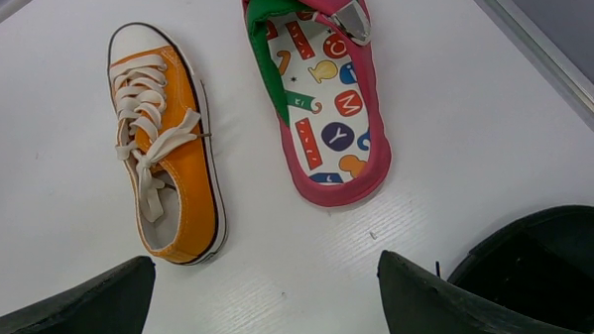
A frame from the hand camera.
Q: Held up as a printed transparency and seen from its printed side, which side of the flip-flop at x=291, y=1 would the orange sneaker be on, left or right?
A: left
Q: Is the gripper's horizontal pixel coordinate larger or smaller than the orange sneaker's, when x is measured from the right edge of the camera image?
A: smaller
